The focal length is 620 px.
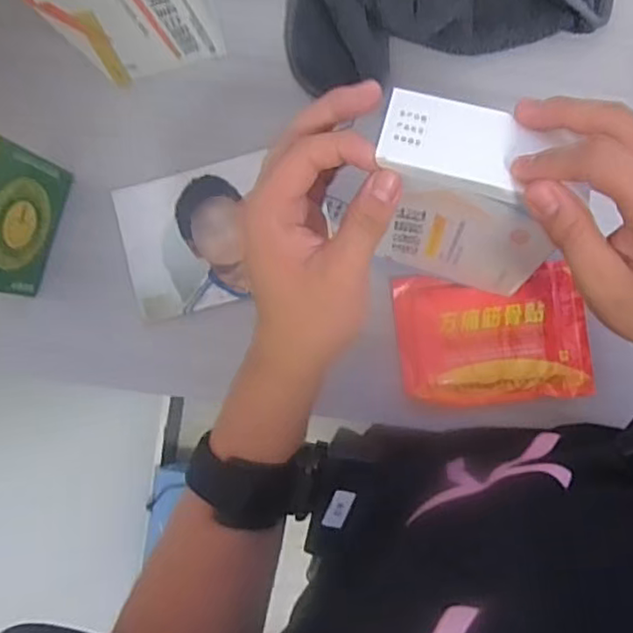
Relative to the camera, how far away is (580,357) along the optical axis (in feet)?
1.359

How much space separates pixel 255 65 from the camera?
47.5 centimetres

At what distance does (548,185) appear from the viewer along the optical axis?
0.901ft

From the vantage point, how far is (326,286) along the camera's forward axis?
30.1 cm

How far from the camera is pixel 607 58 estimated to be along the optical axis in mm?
436

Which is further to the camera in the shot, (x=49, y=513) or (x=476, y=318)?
(x=49, y=513)

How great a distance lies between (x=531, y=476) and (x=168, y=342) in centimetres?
69.5

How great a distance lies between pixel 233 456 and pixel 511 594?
0.165 m

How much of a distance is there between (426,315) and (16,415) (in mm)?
564

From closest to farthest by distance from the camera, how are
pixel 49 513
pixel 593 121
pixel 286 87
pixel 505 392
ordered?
pixel 593 121, pixel 505 392, pixel 286 87, pixel 49 513

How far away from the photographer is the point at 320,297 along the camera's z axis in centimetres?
30.4

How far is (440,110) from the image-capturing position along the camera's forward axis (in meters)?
0.307

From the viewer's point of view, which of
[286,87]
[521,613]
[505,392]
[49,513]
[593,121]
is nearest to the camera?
[593,121]

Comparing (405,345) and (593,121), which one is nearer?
(593,121)

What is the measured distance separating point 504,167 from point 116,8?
0.843 feet

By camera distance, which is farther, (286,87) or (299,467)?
(286,87)

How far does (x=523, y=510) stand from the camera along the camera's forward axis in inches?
13.00

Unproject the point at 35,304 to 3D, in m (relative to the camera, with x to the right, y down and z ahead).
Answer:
(-0.332, -0.013, 0.801)

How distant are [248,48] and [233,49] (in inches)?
0.42

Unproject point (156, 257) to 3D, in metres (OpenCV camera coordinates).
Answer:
(-0.115, -0.042, 0.479)

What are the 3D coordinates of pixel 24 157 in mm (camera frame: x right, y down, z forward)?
(-187, -103, 439)

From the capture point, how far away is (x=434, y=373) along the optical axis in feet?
1.452

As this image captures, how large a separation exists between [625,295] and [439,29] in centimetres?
24.8
